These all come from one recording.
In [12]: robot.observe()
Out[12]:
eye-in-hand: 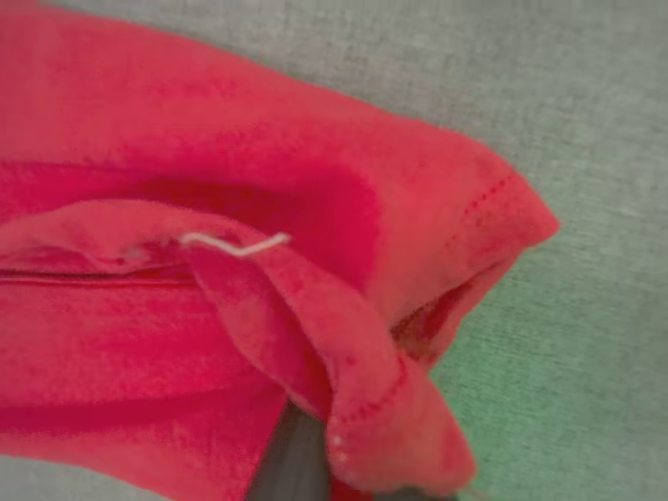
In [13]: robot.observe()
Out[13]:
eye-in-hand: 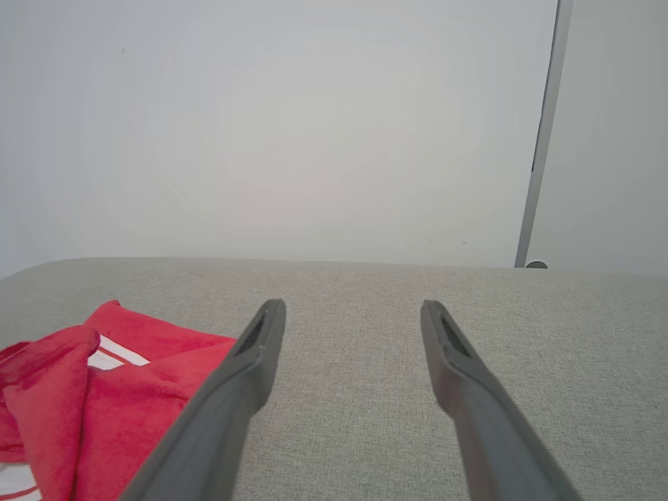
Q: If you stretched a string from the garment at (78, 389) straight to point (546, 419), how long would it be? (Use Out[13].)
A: 12.3 in
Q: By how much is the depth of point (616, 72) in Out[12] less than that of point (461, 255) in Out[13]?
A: 24.3 in
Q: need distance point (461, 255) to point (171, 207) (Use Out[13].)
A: 25.6 in
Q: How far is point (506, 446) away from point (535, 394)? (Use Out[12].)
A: 0.7 in
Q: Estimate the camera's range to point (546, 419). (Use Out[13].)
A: 9.0 in
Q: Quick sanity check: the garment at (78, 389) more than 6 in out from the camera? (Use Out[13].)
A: Yes
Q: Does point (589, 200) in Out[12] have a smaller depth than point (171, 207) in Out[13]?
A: Yes
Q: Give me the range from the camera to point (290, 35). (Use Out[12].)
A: 3.5 in
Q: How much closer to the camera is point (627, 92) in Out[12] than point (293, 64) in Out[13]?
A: 20.8 in
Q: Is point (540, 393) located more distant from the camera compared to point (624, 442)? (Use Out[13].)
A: Yes
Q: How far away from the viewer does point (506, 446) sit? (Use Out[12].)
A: 3.8 in
